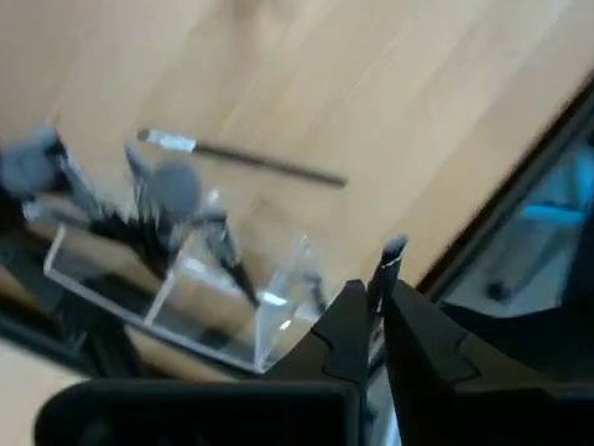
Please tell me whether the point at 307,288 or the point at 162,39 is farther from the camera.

the point at 307,288

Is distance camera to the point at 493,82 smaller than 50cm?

yes

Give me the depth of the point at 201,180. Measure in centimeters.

26.9cm

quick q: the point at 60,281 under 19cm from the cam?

no

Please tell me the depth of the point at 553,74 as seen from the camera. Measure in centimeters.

26.6cm

